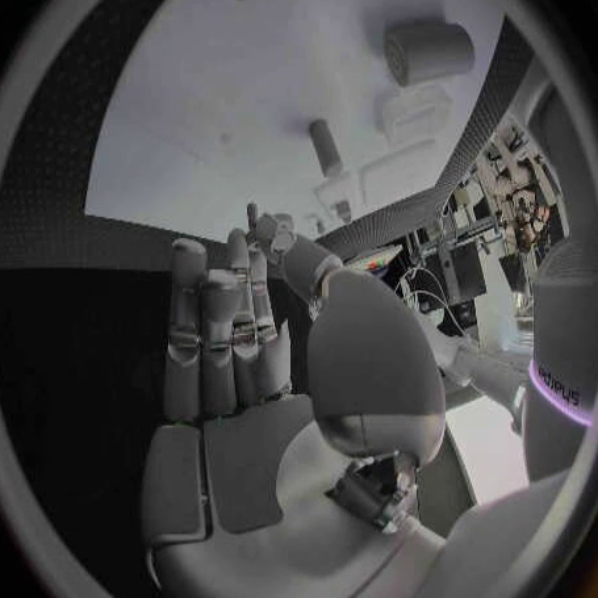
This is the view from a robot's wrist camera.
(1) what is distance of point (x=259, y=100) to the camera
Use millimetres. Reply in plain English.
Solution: The z-distance from the camera to point (x=259, y=100) is 86 mm.
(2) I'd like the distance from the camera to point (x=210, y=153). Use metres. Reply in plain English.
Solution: The distance between the lens and point (x=210, y=153) is 0.108 m.
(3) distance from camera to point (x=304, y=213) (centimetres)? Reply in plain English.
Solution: Looking through the camera, point (x=304, y=213) is about 26.6 cm away.
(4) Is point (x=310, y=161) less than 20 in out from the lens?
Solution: yes
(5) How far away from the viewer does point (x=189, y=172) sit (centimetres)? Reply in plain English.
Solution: From the lens, point (x=189, y=172) is about 11.8 cm away.
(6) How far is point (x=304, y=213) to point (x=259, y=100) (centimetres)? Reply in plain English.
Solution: Point (x=259, y=100) lies at a distance from point (x=304, y=213) of about 18.3 cm.
